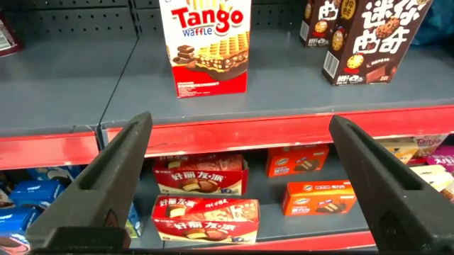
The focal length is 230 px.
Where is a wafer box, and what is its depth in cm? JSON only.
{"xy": [209, 46], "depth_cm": 29.2}
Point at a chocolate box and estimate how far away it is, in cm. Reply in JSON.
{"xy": [369, 39], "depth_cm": 28.7}
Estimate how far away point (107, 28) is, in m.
0.470
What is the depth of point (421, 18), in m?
0.274
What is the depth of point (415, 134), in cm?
30.3
